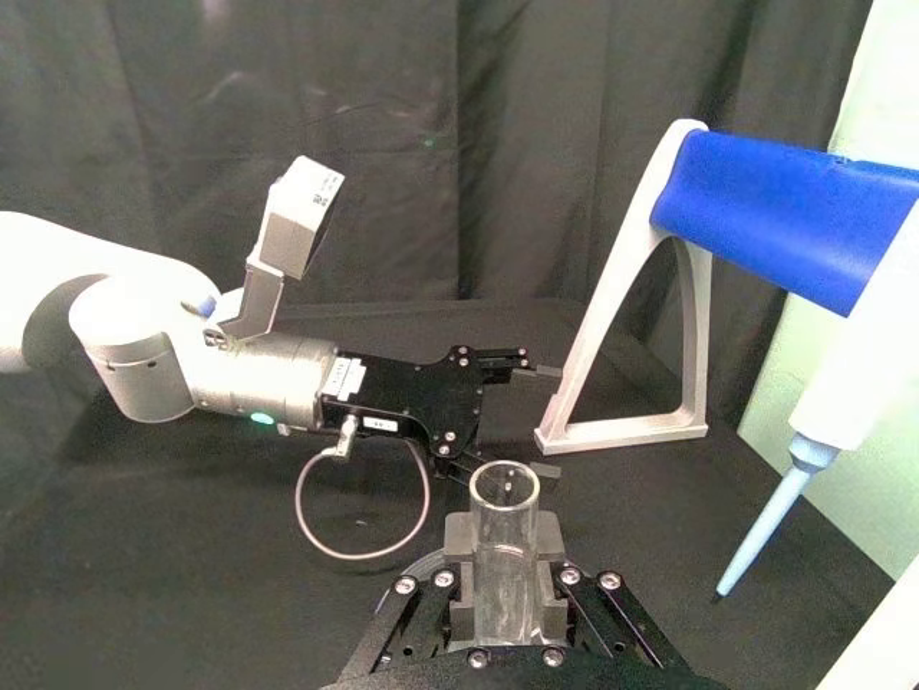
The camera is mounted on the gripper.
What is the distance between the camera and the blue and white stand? 27.3 cm
